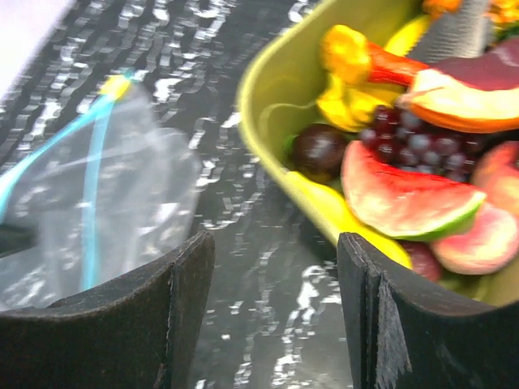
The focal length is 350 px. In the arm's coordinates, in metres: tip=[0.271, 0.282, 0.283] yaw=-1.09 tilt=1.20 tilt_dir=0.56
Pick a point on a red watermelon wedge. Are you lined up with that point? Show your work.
Red watermelon wedge: at (404, 198)
Spot straight below the gripper: (326, 285)
Offset right in the picture ≈ 0.078 m
Offset up in the picture ≈ 0.062 m
Picture right, in the arm's axes = (cos(yaw), sin(yaw)) = (cos(-1.09), sin(-1.09)) = (0.462, -0.887)
Picture up, in the arm's axes = (-sin(yaw), cos(yaw)) = (0.887, 0.462)
Move = offset right × picture right + offset up × picture up = 0.078 × (0.462, -0.887) + 0.062 × (0.887, 0.462) = (0.091, -0.041) m
Target = tip + move = (0.271, 0.282) + (0.091, -0.041) = (0.362, 0.241) m
Distance to move = √(0.091² + (-0.041)²) = 0.100 m
Lined up (within 0.02 m)? 0.100 ≥ 0.02, so no
